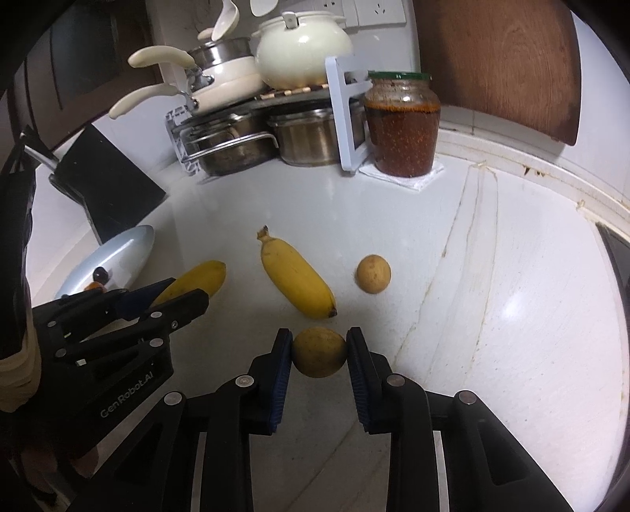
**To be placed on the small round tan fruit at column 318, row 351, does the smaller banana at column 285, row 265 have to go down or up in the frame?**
down

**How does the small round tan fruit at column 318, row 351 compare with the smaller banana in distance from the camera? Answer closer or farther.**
closer

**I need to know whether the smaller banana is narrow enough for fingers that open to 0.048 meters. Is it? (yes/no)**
yes

